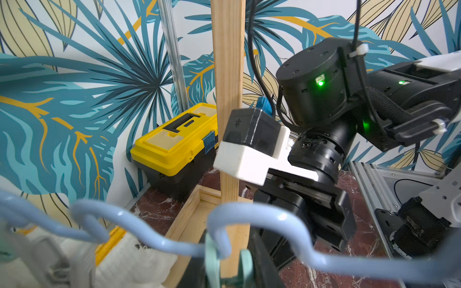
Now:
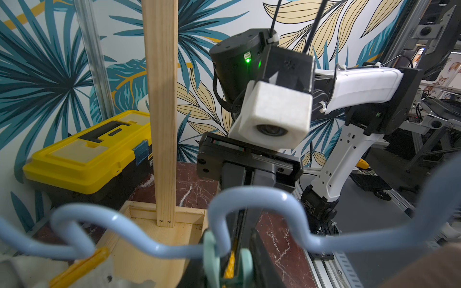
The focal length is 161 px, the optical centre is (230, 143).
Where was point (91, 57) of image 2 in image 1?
[172, 57]
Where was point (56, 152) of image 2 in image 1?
[149, 139]
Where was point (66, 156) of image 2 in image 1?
[155, 143]
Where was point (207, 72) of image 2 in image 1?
[274, 58]
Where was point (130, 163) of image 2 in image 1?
[200, 151]
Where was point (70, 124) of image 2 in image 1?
[158, 117]
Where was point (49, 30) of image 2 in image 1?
[144, 40]
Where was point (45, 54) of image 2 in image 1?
[142, 60]
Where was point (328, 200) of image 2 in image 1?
[453, 224]
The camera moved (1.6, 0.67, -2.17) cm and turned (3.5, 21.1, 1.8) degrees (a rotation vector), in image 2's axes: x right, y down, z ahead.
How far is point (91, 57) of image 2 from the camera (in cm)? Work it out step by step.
Same point in image 1: (172, 57)
Lens distortion: small, but non-square pixels can throw off triangulation
Depth by eye: about 54.7 cm
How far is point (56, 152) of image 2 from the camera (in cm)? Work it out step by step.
Same point in image 1: (149, 139)
Lens distortion: small
With the camera's turn undone = (149, 139) rotated by (-3.5, -21.1, -1.8) degrees = (52, 154)
Parallax in x = 52 - 56 = -4 px, too small to triangulate
Depth by eye: about 38.1 cm
